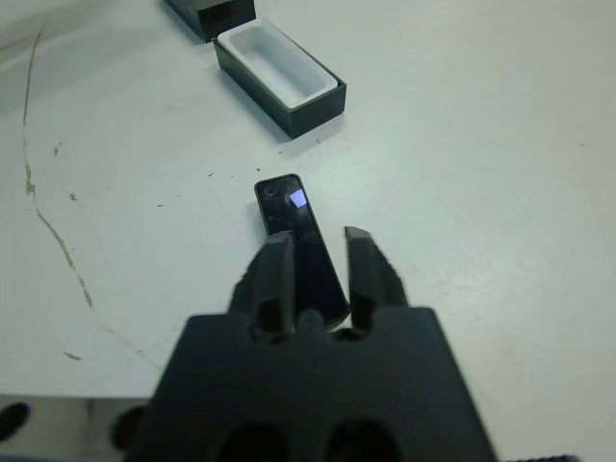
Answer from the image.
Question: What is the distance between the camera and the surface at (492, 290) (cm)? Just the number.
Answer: 15.2

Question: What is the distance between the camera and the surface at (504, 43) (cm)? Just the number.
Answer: 24.6

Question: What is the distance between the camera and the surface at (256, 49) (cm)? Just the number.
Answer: 23.3

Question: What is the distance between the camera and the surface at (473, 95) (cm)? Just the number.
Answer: 21.8

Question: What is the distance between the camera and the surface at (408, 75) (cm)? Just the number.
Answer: 22.8

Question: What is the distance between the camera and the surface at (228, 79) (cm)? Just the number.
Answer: 22.8

